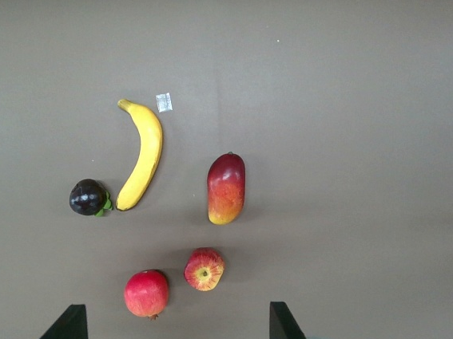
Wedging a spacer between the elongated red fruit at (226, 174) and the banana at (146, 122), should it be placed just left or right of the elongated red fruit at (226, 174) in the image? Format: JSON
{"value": "left"}
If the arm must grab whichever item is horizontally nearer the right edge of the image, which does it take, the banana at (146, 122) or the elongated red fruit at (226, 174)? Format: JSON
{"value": "the elongated red fruit"}
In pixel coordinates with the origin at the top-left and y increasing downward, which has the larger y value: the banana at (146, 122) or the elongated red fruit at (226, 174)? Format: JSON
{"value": "the elongated red fruit"}
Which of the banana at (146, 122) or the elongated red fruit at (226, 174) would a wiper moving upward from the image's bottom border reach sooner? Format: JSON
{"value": "the elongated red fruit"}
